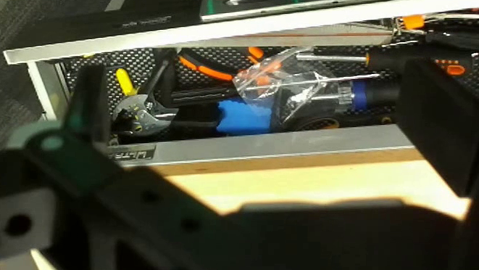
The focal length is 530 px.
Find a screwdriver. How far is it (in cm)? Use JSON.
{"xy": [385, 58], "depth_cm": 63.7}
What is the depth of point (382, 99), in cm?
64.8
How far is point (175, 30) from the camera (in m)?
0.624
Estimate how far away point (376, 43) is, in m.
0.633
